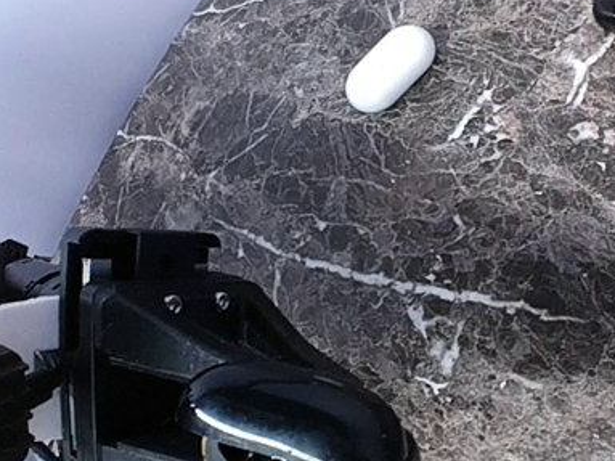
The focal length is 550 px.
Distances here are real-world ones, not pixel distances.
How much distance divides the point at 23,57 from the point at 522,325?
0.58 meters

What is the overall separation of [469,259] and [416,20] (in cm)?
18.5

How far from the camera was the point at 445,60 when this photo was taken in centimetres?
32.9

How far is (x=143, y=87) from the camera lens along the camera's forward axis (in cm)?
64.8

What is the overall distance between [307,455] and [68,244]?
0.367 feet

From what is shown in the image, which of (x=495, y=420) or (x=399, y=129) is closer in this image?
(x=495, y=420)

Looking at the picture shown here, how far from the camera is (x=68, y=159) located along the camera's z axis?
624mm

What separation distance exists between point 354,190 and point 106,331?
21.1 cm

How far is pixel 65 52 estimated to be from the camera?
1.885 feet

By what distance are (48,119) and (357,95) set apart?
0.42 m

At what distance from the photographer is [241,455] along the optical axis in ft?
0.42

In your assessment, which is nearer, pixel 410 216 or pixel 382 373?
pixel 382 373

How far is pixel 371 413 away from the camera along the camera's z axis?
104mm

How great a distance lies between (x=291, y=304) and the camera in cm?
33.8

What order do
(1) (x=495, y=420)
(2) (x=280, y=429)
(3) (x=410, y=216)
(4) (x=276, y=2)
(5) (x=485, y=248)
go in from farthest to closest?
(4) (x=276, y=2) > (3) (x=410, y=216) > (5) (x=485, y=248) > (1) (x=495, y=420) > (2) (x=280, y=429)

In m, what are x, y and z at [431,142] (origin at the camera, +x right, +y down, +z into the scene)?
(0.072, -0.052, 0.314)

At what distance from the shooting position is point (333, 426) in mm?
104

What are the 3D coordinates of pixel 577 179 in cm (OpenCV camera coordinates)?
(13.2, -2.7, 24.7)

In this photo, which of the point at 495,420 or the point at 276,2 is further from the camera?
the point at 276,2

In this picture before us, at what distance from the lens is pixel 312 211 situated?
35.5cm

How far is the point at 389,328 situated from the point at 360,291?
1.18 inches

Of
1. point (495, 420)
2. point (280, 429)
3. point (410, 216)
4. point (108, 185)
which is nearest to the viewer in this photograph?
point (280, 429)

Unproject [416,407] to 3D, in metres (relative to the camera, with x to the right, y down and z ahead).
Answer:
(0.054, 0.088, 0.260)
